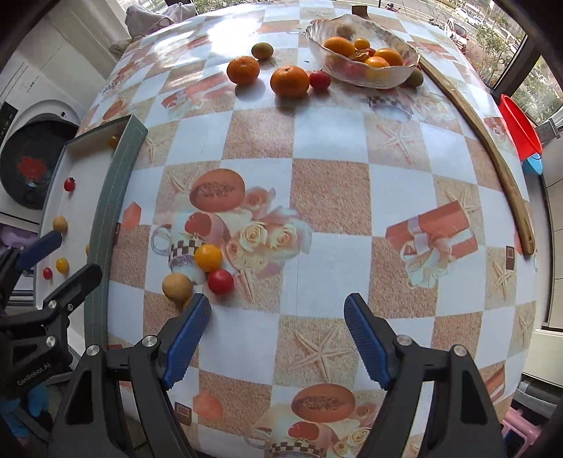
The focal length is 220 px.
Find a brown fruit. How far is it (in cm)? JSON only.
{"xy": [177, 287], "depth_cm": 15.2}
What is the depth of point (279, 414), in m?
0.14
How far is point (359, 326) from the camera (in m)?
0.09
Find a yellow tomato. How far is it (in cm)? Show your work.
Pixel: (208, 257)
Edge pixels: (202, 244), (215, 270)
Apparent size = √((215 − 202)² + (270 − 244)²) = 29 px
Physical size ≈ 2.2 cm
Distance from the camera = focal length × physical size / apparent size = 220 × 2.2 / 29 = 16.7 cm
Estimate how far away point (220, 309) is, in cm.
16.5
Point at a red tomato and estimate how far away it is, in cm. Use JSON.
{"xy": [319, 80], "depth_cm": 17.1}
